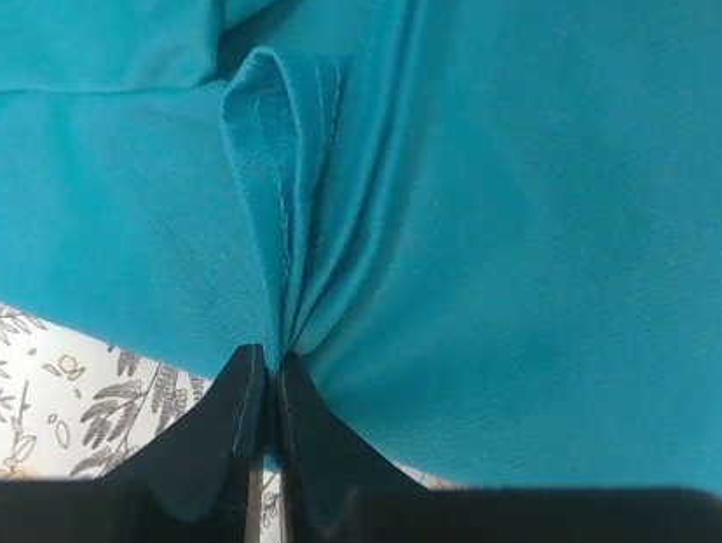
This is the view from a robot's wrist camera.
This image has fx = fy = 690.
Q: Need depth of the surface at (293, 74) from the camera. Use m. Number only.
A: 0.153
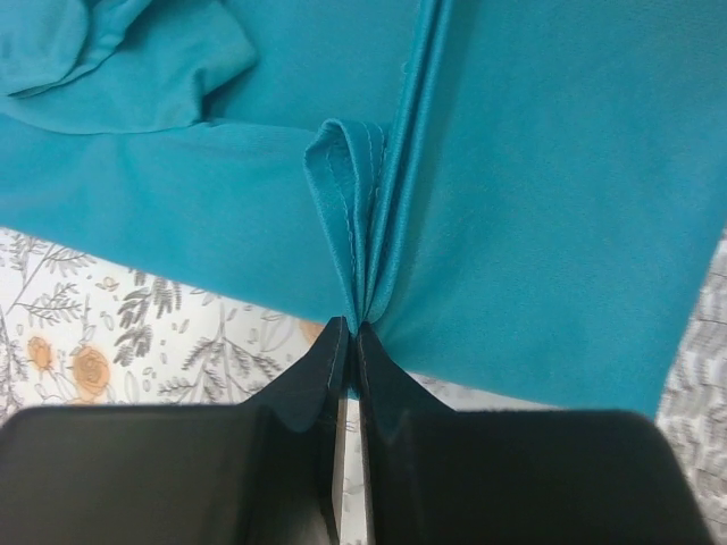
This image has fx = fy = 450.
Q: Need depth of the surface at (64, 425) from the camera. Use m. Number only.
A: 0.033
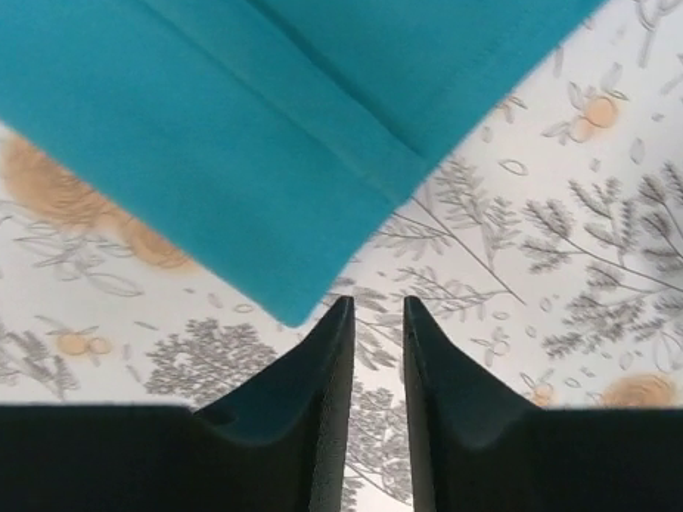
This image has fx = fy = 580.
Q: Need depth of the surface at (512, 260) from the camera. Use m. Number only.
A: 0.243
